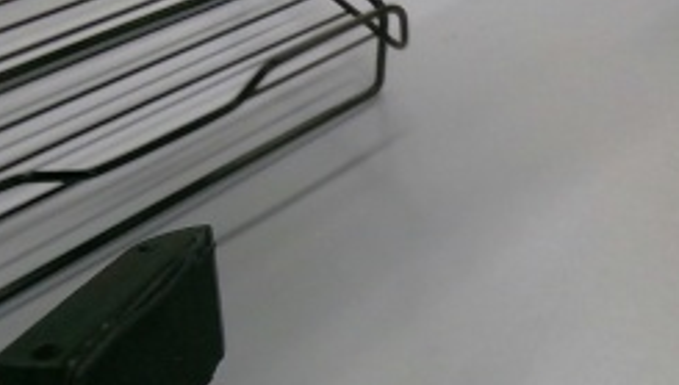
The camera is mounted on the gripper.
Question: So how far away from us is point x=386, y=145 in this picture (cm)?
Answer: That's 25.0 cm.

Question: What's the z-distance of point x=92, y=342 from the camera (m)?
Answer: Maybe 0.066 m.

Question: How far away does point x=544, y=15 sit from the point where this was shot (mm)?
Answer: Depth: 305 mm.

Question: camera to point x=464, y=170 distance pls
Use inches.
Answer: 9.4 in or so.

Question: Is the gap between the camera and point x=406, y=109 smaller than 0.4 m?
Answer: yes

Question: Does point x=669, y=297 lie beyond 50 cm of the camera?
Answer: no

